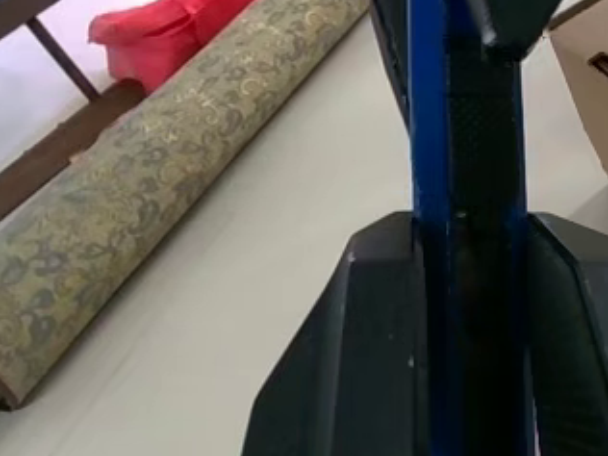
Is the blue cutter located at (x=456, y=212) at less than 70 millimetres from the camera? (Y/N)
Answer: N
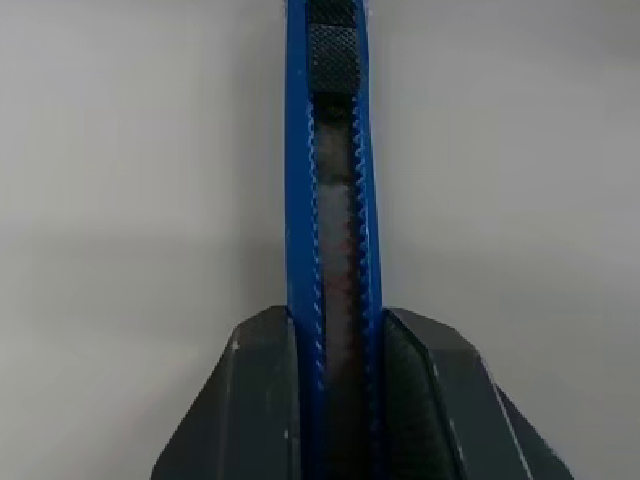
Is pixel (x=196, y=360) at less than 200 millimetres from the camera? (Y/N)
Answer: Y
